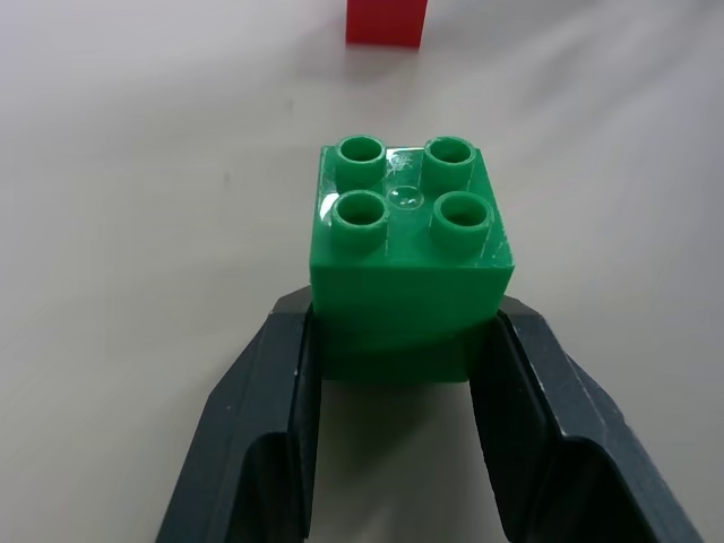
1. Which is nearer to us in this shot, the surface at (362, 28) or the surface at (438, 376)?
the surface at (438, 376)
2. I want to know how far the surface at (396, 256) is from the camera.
2.8 inches
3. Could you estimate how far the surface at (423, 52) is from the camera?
7.5 inches
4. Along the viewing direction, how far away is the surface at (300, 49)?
7.5 inches
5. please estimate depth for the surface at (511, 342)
2.9 inches
